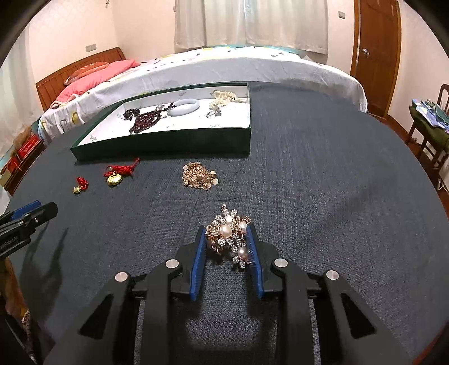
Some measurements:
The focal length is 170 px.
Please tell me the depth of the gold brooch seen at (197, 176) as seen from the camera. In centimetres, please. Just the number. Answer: 17.7
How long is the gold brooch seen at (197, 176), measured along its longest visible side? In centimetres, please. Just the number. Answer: 3.9
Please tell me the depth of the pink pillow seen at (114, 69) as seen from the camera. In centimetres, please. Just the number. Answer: 100.4
